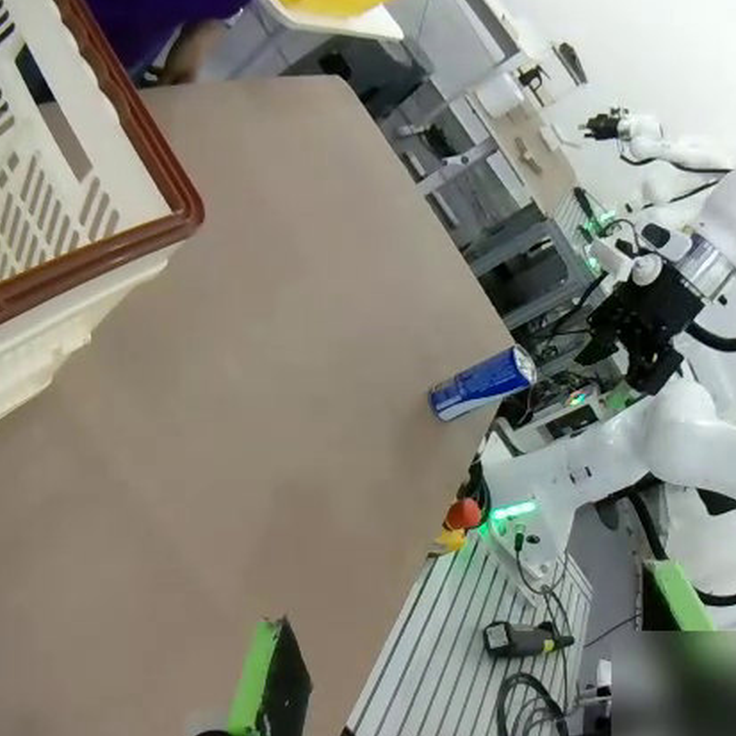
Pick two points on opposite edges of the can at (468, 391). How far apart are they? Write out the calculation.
Physical size ~ 13.7 cm
Endpoints: (433, 410), (532, 360)
Size in the image = sqrt((532 - 433)**2 + (410 - 360)**2) = 111 px
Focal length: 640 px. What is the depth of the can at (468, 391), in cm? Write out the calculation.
Depth = focal length * physical size / size in the image = 640 * 13.7 / 111 = 79.0 cm
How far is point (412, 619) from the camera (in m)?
0.797
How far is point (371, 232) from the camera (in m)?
0.832
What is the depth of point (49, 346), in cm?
28.6
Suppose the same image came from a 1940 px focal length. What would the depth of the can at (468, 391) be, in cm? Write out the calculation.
Depth = focal length * physical size / size in the image = 1940 * 13.7 / 111 = 239.4 cm
